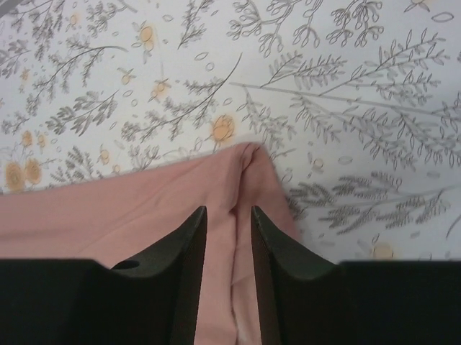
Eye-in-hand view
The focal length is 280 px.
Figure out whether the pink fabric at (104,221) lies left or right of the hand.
left
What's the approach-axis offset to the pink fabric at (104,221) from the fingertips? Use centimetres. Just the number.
6.2
